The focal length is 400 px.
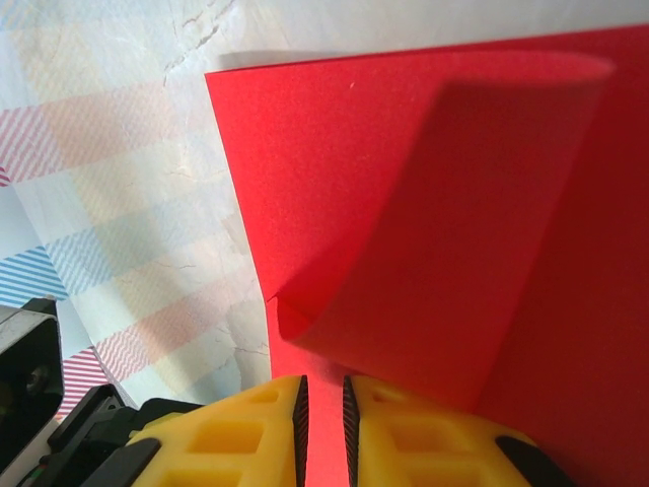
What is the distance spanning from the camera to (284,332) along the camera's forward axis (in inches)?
3.83

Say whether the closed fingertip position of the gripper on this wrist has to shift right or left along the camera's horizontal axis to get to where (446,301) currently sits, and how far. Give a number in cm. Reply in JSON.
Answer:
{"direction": "right", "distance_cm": 1.8}

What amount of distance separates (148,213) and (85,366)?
22.41 inches

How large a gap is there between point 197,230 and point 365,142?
0.08m

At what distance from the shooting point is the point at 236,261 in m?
0.11

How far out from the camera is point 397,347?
7.3 cm

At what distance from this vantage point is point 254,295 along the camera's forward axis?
114mm

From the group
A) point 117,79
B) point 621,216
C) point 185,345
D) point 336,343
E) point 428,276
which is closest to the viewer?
point 621,216

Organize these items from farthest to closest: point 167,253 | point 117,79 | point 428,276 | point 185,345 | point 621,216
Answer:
1. point 185,345
2. point 167,253
3. point 117,79
4. point 428,276
5. point 621,216

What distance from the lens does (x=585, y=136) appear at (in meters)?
0.04

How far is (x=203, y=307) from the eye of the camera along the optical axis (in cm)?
15.1

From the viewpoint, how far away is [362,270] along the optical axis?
0.232 ft

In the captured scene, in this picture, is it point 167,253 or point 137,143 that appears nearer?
point 137,143

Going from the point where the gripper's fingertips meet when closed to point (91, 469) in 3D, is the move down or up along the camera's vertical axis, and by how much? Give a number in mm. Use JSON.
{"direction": "down", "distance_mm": 53}

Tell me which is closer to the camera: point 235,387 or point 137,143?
point 137,143

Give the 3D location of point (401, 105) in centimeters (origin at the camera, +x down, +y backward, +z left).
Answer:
(-1.9, -5.3, -1.1)

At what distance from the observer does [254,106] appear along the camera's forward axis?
0.08m

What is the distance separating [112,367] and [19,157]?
11.20 inches

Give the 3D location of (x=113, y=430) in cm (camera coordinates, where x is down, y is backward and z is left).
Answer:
(7.4, -15.7, 8.2)

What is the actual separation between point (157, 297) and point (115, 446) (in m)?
0.07

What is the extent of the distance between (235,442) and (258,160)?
54 mm

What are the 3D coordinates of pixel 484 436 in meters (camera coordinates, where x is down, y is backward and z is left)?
(0.030, -0.062, -0.026)

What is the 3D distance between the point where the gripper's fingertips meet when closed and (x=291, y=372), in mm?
15

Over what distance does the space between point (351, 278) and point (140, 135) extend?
3.61 inches

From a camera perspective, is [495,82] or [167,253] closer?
[495,82]

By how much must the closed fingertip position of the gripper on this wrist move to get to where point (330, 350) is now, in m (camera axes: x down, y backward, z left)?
(-0.012, 0.006, -0.001)

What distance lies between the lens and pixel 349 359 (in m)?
0.08
